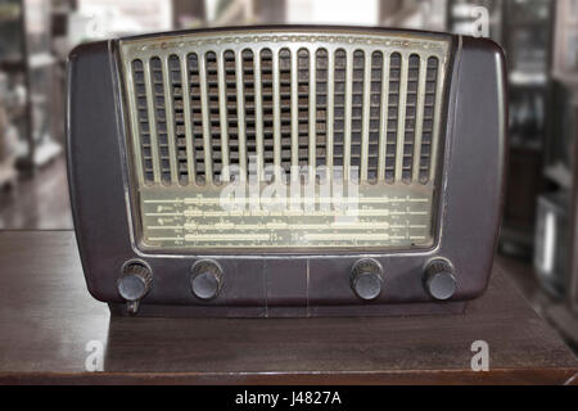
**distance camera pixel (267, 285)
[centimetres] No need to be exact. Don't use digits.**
one hundred six centimetres

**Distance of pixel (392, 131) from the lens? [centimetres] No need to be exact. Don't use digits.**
one hundred four centimetres

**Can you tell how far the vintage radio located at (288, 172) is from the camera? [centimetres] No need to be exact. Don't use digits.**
one hundred four centimetres

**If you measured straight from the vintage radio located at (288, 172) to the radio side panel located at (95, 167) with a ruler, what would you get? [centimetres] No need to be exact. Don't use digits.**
seventeen centimetres

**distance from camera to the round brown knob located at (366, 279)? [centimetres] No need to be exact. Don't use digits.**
one hundred three centimetres

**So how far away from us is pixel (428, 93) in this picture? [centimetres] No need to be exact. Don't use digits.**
one hundred four centimetres

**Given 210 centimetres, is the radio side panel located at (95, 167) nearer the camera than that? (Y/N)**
Y

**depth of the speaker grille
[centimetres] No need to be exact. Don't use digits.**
one hundred three centimetres

